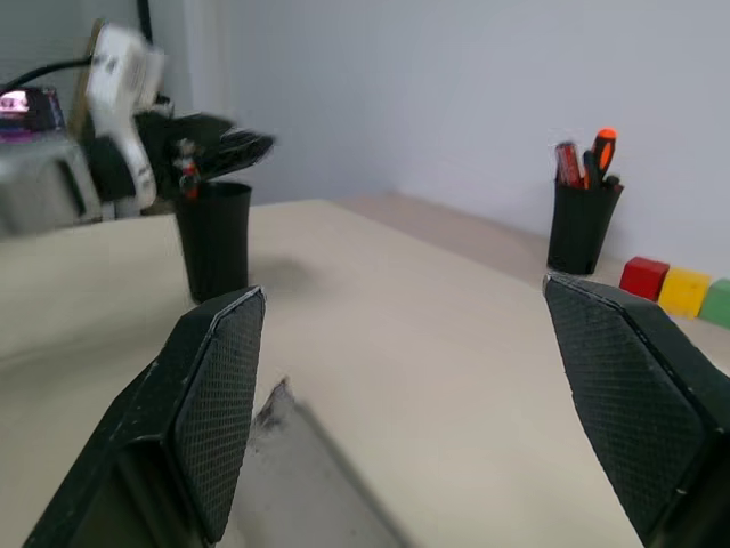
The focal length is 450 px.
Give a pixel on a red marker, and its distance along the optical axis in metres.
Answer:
(185, 169), 0.364 metres

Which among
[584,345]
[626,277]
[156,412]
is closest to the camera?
[156,412]

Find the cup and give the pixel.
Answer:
[213,241]

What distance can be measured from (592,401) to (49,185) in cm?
33.3

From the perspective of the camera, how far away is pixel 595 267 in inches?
24.14

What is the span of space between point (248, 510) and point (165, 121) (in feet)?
0.945

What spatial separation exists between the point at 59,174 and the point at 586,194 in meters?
0.532

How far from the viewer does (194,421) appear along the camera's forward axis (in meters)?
0.062

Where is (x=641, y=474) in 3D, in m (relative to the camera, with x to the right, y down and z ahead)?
(0.042, 0.031, 0.067)

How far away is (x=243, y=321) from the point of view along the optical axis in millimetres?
87

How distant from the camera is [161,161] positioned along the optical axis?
356 mm

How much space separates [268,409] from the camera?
286 mm

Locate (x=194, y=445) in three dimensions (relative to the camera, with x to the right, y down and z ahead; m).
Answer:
(-0.023, 0.024, 0.062)

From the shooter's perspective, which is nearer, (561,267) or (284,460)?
(284,460)

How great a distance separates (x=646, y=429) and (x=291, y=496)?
0.216 m

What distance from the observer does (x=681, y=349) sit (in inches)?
2.54

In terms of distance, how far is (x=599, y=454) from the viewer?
3.13 inches

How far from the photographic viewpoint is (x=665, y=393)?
0.062 metres

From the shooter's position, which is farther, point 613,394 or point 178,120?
point 178,120
